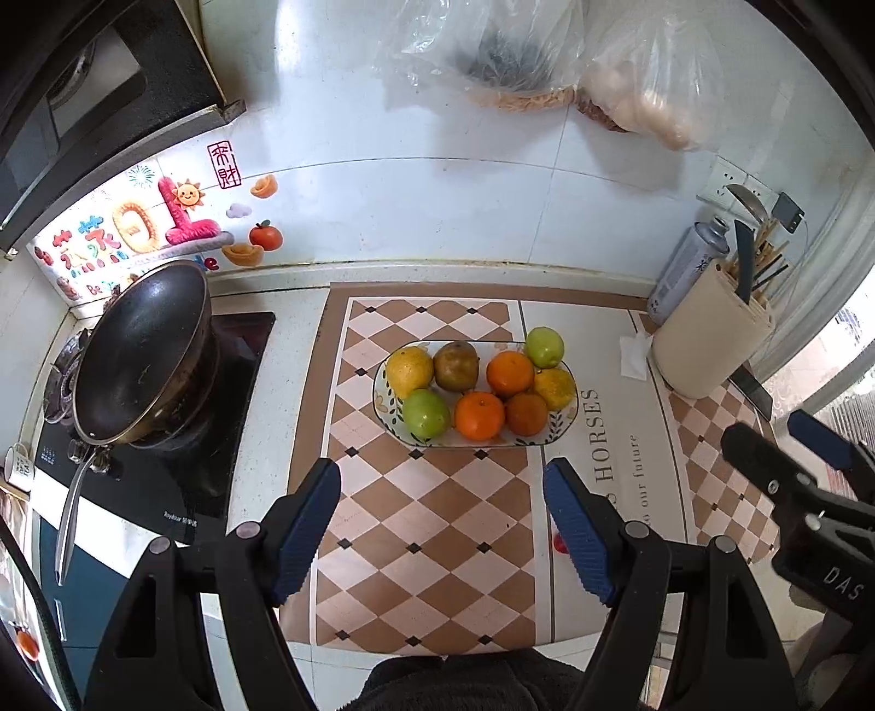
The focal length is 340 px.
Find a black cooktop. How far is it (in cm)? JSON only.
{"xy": [174, 495], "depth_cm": 35.1}
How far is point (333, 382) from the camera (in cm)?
46.3
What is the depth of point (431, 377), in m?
0.418
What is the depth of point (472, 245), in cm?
51.1
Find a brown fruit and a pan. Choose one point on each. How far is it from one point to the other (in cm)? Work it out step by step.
Brown fruit: pixel (457, 361), depth ≈ 40.8 cm
Pan: pixel (171, 314), depth ≈ 41.0 cm
Difference across the image ≈ 46.5 cm
Depth difference = 41.0 - 40.8 = 0.2 cm
Straight-line distance = √(difference across the image² + depth difference²) = √(46.5² + 0.2²) = 46.5 cm
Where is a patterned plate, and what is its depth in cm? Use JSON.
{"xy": [387, 406], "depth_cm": 42.8}
